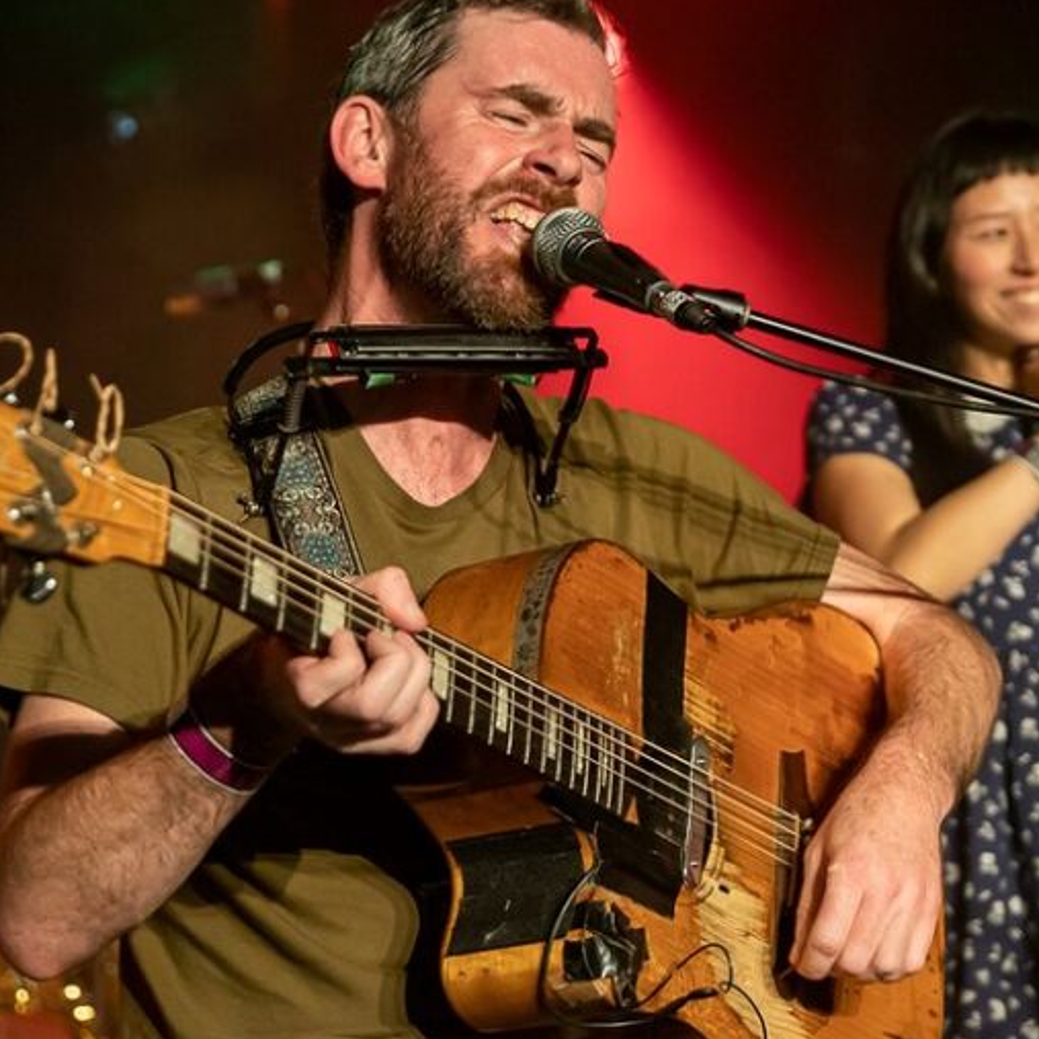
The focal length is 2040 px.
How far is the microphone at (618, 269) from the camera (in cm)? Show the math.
Edges: (546, 215), (700, 332)
Actual size across the view ≈ 19.9 cm
Size in pixels = √((700 - 546)² + (332 - 215)²) = 193 px
Distance = focal length × actual size / size in pixels = 2040 × 19.9 / 193 = 210.3 cm
